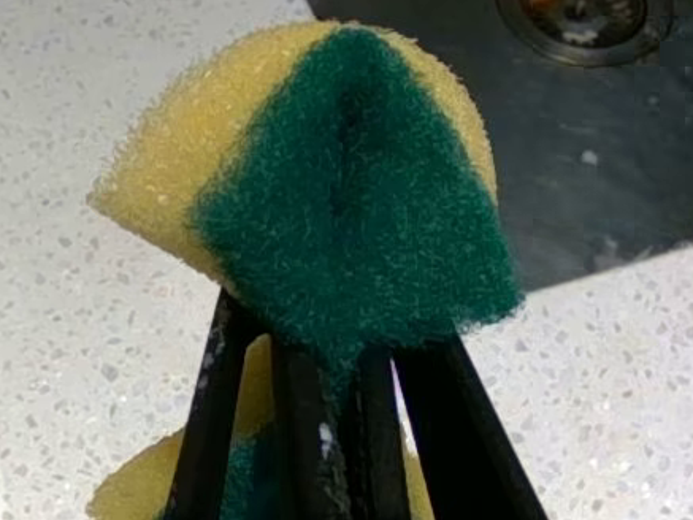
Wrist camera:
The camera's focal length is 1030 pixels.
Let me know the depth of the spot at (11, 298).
32.9 cm
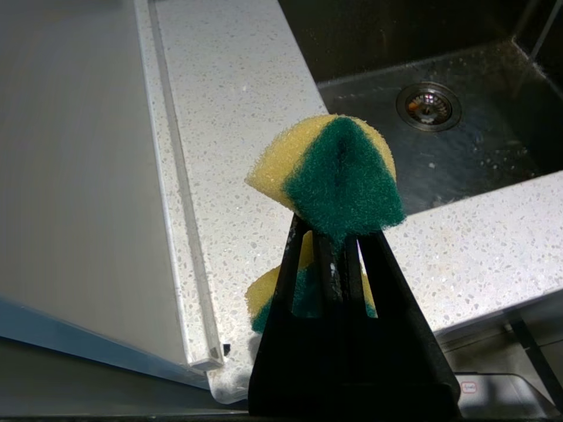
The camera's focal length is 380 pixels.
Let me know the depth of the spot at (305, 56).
65.2 cm
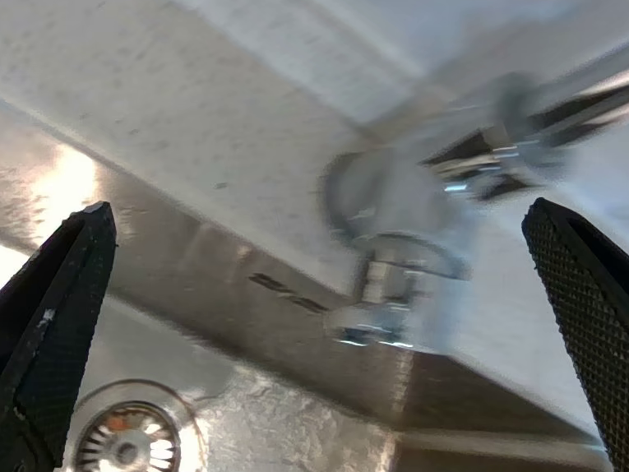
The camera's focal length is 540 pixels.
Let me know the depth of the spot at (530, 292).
36.0 cm
